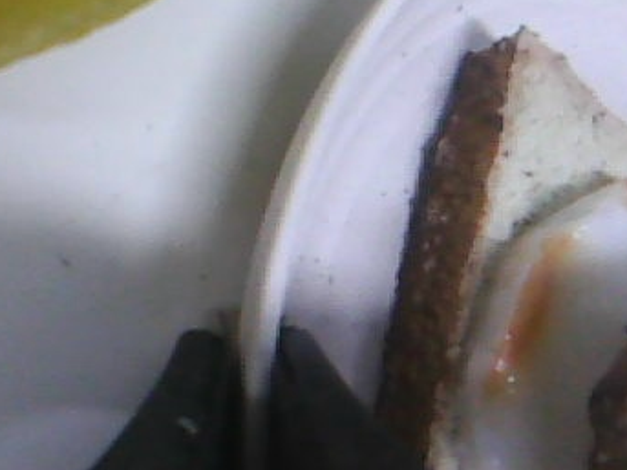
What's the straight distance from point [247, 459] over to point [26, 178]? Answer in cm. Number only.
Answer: 4.7
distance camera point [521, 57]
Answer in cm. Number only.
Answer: 15.7
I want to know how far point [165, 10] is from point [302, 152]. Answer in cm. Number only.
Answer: 3.3
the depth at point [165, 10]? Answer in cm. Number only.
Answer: 13.3
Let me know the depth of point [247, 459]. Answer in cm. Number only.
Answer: 11.4
